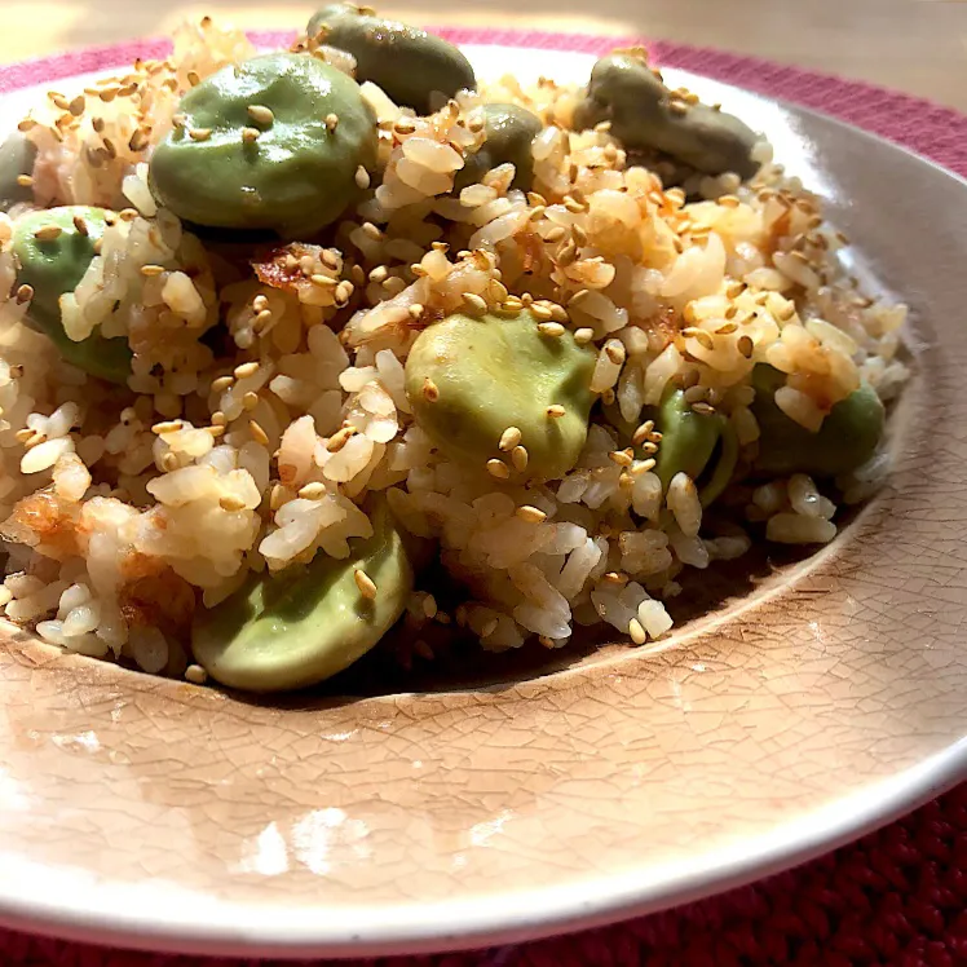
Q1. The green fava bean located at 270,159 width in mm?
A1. 19 mm

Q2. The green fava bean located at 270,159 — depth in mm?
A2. 159 mm

